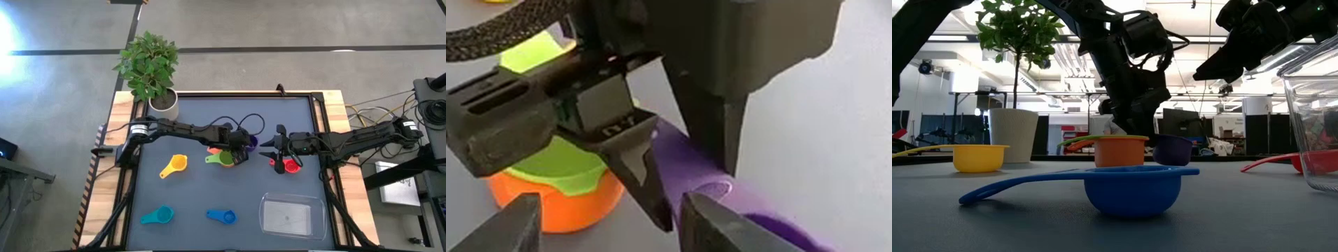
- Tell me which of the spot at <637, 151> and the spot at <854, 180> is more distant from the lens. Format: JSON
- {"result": "spot at <854, 180>"}
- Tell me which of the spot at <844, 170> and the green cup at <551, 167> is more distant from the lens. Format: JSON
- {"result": "spot at <844, 170>"}
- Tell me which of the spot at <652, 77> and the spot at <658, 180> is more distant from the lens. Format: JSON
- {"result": "spot at <652, 77>"}
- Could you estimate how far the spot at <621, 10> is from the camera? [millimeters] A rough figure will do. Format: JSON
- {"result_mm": 185}
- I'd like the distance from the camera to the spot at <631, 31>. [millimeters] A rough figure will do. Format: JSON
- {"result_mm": 191}
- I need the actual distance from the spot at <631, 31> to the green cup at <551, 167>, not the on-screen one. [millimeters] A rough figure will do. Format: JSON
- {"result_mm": 79}
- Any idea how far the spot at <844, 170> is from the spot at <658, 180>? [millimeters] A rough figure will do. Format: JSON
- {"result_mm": 168}
